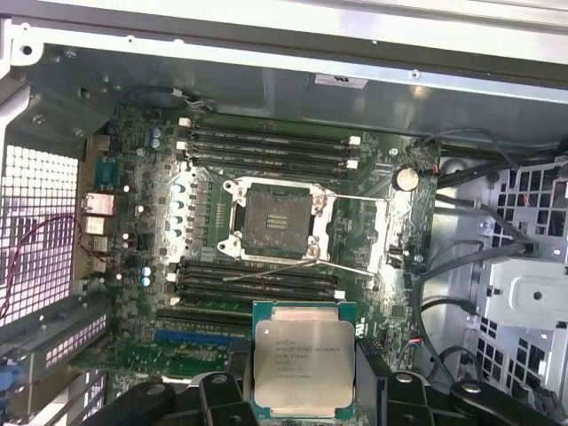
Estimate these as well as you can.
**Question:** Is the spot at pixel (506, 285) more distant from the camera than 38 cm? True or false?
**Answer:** False

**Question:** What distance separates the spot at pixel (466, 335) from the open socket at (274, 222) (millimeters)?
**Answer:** Approx. 226 mm

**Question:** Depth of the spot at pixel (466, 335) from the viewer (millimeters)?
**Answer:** Approx. 350 mm

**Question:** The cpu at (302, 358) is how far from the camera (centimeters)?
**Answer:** Approx. 14.6 cm

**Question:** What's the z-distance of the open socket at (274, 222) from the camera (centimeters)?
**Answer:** Approx. 32.2 cm

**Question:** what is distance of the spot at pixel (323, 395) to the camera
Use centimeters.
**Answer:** Approx. 14.7 cm

